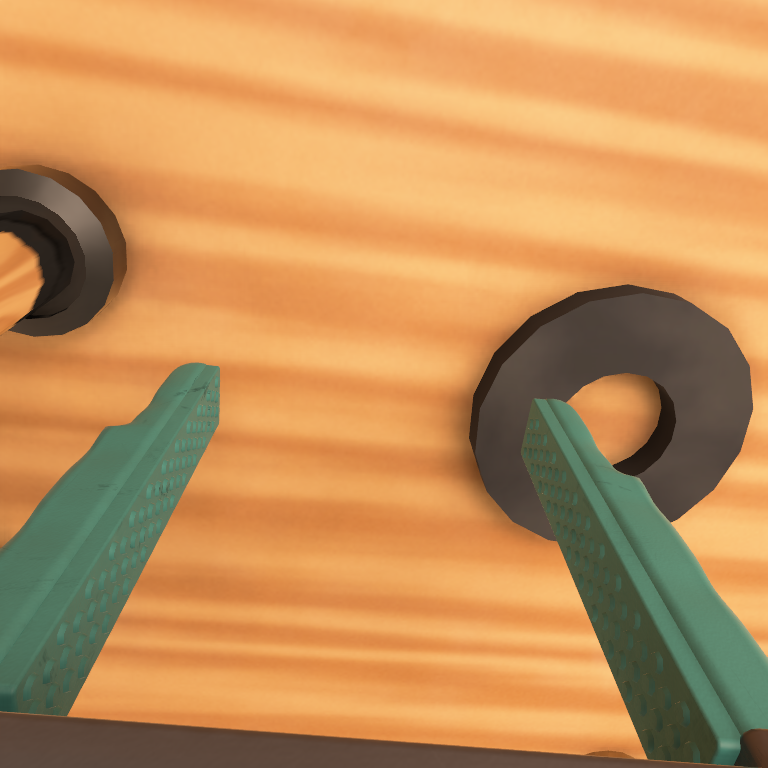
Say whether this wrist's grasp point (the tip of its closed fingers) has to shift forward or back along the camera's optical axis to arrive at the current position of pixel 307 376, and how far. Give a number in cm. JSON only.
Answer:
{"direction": "forward", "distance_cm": 2.9}

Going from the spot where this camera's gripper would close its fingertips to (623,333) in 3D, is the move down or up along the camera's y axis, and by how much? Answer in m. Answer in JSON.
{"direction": "up", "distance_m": 0.022}

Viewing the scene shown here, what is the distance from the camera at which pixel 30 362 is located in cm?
18.9

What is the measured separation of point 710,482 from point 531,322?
86 mm

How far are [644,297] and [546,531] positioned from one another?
8.4cm

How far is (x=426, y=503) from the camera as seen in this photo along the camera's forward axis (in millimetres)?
220

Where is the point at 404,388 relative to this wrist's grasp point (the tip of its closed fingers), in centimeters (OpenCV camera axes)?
(0.9, -0.6, 3.4)

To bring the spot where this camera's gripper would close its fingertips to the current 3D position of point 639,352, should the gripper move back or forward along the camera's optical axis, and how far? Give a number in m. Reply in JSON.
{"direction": "forward", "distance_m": 0.024}

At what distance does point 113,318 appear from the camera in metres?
0.186

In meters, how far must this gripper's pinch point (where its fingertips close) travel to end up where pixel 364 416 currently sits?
0.037

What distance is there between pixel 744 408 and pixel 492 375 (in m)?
0.083

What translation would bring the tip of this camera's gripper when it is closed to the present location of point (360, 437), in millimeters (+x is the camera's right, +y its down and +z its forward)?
(-5, 11, 39)

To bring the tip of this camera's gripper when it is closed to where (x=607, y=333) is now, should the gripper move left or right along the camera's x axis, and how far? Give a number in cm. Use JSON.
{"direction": "right", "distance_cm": 6.9}

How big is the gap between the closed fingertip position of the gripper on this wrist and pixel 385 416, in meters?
0.037

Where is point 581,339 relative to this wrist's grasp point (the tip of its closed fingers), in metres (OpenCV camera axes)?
(0.061, -0.020, 0.020)

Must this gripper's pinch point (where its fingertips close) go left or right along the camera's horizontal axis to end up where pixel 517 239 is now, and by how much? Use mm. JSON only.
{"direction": "right", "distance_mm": 41}

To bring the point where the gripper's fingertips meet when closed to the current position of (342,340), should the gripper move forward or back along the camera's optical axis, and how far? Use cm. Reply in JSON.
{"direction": "forward", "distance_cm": 2.6}

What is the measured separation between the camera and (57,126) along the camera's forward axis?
16.4 cm

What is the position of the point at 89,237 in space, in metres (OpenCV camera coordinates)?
(-0.075, -0.038, 0.163)

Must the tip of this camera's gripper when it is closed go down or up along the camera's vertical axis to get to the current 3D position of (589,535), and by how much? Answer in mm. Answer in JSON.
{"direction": "down", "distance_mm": 22}
